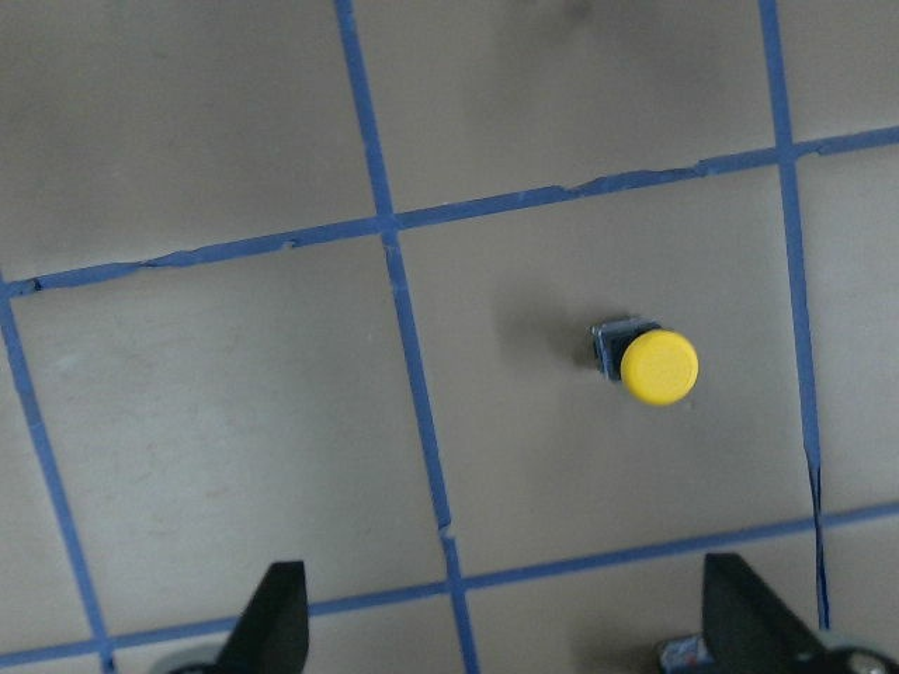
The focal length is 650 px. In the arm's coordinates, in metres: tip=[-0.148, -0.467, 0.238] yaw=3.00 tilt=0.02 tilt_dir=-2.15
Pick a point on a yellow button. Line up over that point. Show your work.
Yellow button: pixel (660, 364)
Spot straight below the gripper: (469, 393)
Error right in the picture ≈ 0.094 m
Error up in the picture ≈ 0.027 m
Picture right, in the arm's axes = (cos(yaw), sin(yaw)) = (cos(3.00), sin(3.00)) = (-0.990, 0.141)
Picture up, in the arm's axes = (-sin(yaw), cos(yaw)) = (-0.141, -0.990)
Move = error right × picture right + error up × picture up = 0.094 × (-0.990, 0.141) + 0.027 × (-0.141, -0.990) = (-0.097, -0.013) m
New position = tip + move = (-0.148, -0.467) + (-0.097, -0.013) = (-0.245, -0.480) m
Length of the move = √((-0.097)² + (-0.013)²) = 0.098 m
Lined up already (within 0.02 m)? 0.098 ≥ 0.02, so no
